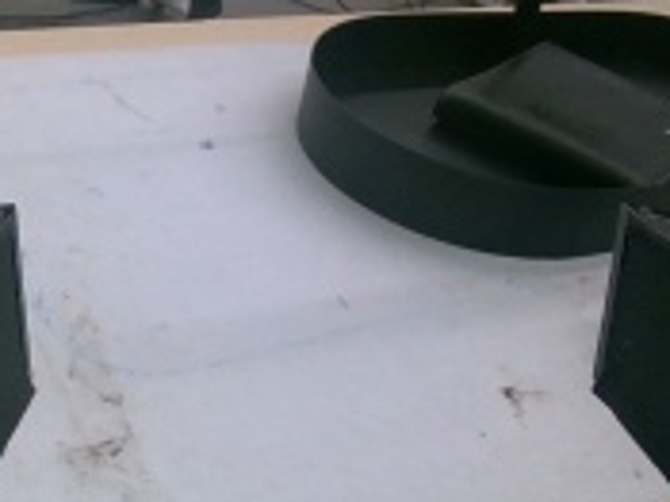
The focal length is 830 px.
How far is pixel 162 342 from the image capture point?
237 mm

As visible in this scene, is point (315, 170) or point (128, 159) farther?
point (315, 170)

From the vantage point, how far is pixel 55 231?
268 millimetres

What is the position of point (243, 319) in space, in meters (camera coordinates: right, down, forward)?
(-0.029, 0.021, 0.253)

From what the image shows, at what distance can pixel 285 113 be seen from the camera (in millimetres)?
370

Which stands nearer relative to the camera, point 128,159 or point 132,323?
point 132,323

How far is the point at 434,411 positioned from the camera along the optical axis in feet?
0.79

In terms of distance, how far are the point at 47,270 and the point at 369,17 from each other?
21.0 cm

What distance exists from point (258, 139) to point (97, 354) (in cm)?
14.5

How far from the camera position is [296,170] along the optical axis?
1.087ft

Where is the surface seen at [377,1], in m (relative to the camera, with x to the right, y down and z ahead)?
(0.116, -0.741, 2.503)

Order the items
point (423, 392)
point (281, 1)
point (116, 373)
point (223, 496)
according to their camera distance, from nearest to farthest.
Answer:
point (223, 496)
point (116, 373)
point (423, 392)
point (281, 1)

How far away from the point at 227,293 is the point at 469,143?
0.16 metres

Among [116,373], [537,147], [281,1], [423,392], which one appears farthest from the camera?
[281,1]

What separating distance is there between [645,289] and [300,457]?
132 mm

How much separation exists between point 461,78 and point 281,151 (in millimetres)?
128

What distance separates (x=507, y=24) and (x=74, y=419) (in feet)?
1.04

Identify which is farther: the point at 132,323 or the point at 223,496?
the point at 132,323

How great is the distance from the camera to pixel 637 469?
0.24m

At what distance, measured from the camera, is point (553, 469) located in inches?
9.11

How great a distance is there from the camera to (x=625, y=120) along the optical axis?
39.2 cm

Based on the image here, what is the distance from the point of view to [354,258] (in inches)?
11.46

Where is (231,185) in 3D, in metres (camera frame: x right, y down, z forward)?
(-0.040, -0.025, 0.313)
